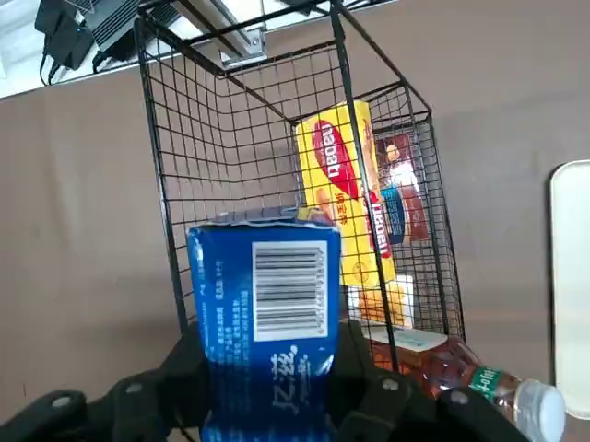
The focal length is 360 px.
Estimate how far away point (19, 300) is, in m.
0.775
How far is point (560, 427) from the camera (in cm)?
24.9
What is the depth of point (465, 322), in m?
0.558
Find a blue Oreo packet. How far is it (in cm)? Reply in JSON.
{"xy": [265, 264], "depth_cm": 10.7}
